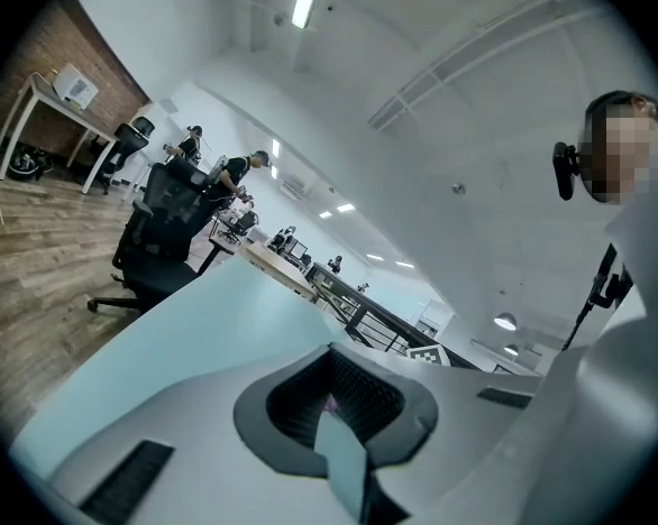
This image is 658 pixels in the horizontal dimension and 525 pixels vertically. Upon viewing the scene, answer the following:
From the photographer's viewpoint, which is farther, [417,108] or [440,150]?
[440,150]

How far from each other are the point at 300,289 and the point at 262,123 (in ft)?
8.01

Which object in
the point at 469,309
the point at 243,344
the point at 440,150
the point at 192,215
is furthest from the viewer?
the point at 469,309

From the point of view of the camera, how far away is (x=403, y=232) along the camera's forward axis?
2987 millimetres

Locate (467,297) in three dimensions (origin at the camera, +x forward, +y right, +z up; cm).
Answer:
(375.7, 372.6, -99.0)

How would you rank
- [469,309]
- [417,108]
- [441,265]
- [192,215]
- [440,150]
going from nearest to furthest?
[192,215] → [417,108] → [440,150] → [441,265] → [469,309]

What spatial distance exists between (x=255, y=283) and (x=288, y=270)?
1095mm

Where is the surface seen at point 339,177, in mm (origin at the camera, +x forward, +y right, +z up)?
(2444, 163, 1319)

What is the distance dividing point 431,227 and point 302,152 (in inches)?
108.88

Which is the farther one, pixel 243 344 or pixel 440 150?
pixel 440 150

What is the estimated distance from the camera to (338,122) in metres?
2.25

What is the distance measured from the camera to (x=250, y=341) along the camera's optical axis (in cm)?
38.5

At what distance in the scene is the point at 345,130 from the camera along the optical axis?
230.5cm

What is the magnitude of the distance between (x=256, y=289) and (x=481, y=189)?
342.8 cm

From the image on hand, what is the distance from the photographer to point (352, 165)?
2.46 meters

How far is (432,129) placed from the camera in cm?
183.8

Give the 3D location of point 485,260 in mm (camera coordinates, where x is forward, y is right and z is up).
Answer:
(2908, 3430, 6)

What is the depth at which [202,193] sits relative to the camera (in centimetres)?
112.3

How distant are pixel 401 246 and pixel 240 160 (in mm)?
2947

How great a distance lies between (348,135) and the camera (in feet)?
7.66

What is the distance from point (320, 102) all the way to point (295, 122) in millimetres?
599

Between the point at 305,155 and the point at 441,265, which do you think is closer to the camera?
the point at 305,155

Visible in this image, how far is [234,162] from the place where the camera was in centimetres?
165.7
